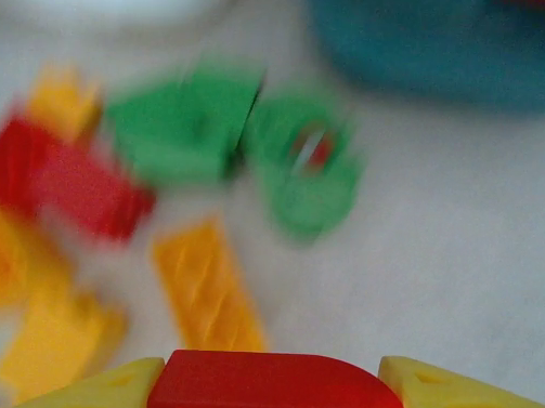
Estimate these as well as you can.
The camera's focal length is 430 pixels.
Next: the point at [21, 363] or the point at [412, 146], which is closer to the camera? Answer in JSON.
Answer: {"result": "point at [21, 363]"}
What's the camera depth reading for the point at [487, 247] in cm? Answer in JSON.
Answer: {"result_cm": 19.7}
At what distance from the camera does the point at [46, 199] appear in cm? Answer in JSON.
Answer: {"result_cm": 17.6}
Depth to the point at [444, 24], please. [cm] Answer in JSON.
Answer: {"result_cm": 21.4}
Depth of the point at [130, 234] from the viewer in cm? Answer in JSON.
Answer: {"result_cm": 19.5}
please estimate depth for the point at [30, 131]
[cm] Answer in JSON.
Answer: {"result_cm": 19.1}
